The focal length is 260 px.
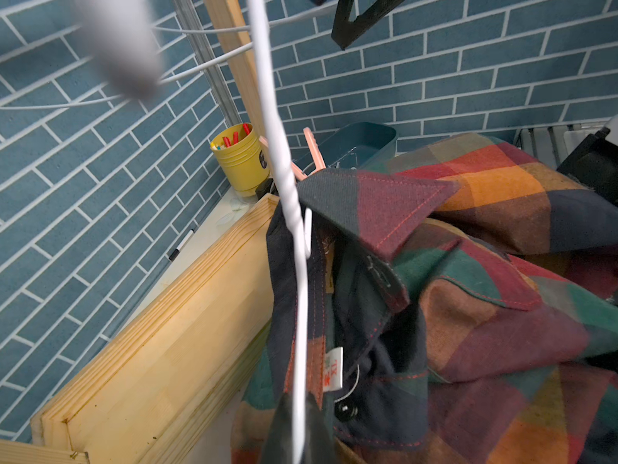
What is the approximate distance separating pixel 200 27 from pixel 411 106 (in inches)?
22.17

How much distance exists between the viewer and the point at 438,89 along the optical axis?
0.597 metres

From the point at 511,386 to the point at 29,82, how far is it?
0.716 meters

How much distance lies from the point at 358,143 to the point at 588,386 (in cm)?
63.4

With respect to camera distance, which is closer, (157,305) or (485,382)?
(485,382)

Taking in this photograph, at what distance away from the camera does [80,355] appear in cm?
48.4

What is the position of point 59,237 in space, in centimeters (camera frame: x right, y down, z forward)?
(-46.3, 0.9, 45.6)

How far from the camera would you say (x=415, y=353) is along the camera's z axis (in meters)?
0.152

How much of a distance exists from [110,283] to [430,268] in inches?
24.78

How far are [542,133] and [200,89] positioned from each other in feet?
2.680

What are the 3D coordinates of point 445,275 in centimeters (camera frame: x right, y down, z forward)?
(8.3, 2.6, 16.1)

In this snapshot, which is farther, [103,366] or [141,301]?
[141,301]

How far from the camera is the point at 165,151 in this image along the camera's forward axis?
0.641 metres

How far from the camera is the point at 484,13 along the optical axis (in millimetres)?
498

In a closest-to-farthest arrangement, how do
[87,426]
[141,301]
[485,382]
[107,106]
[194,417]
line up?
[485,382] < [194,417] < [87,426] < [107,106] < [141,301]

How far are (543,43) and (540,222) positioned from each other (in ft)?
1.535

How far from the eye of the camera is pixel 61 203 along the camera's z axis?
0.459 m

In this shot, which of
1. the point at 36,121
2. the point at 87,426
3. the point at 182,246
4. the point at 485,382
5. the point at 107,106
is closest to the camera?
the point at 485,382

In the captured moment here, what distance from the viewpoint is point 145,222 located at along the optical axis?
0.600 metres

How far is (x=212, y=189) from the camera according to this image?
2.553 feet

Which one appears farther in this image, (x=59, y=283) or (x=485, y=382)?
(x=59, y=283)

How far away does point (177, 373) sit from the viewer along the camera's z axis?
407 millimetres

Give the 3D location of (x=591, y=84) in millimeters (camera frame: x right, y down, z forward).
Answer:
(506, -246, 513)
